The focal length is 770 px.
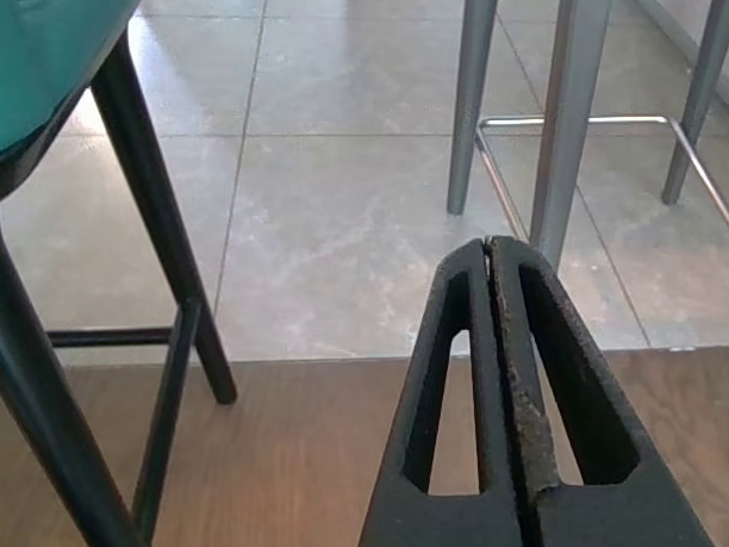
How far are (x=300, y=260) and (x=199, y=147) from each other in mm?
396

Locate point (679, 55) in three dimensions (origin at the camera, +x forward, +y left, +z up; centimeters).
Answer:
(181.9, -77.0, 53.1)

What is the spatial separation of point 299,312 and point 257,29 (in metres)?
1.043

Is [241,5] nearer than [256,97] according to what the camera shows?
No

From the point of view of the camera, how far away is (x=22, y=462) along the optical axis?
0.910 meters

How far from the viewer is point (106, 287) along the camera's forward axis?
3.741ft

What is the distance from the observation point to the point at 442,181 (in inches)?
53.98

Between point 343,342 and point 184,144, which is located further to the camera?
point 184,144

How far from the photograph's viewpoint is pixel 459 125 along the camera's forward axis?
1186mm

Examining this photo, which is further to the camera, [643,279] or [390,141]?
[390,141]

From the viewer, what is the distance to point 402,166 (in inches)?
55.60

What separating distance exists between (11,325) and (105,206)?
89.9cm

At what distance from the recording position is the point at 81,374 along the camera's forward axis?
1016 millimetres

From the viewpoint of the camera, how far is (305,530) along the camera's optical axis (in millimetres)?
832

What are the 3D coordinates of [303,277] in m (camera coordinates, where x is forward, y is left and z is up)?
(1.162, 0.088, -0.007)

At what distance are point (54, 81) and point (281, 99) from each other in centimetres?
124.3

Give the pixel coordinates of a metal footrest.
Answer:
[616, 122]

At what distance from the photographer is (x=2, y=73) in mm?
351
